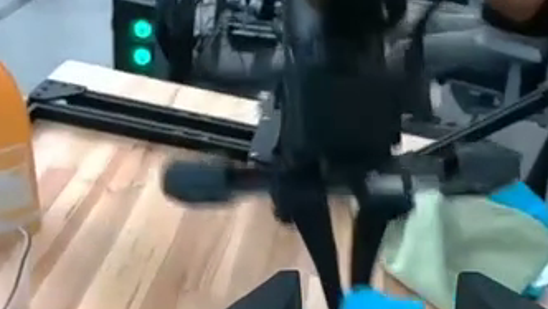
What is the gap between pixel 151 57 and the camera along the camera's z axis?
240.3cm

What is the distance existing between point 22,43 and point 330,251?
3087mm

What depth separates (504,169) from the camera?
0.27 metres

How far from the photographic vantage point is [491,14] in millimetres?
1899

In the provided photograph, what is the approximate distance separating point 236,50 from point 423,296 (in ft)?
7.71

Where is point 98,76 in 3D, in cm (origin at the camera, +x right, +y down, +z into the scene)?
(-28.0, -12.3, 91.8)

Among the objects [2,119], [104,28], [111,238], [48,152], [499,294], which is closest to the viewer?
[499,294]

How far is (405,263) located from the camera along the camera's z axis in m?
0.63

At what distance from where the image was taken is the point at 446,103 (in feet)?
7.00

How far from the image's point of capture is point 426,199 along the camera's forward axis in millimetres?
669

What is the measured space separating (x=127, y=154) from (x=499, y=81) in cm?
163.0

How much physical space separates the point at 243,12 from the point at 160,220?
241.0cm

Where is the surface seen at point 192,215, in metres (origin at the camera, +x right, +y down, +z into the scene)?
(-0.100, 0.077, 0.680)

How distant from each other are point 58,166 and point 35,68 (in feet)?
7.50

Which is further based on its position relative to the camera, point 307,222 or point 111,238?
point 111,238

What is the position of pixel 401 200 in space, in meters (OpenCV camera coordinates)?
(0.065, 0.023, 0.267)

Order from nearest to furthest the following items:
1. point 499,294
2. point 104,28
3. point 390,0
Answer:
point 499,294, point 390,0, point 104,28

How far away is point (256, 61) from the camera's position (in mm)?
2824

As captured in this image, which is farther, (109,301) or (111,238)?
(111,238)

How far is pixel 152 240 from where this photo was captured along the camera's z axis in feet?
2.08

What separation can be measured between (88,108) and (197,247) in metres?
0.32

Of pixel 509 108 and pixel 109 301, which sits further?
pixel 509 108

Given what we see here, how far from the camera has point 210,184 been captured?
0.911ft
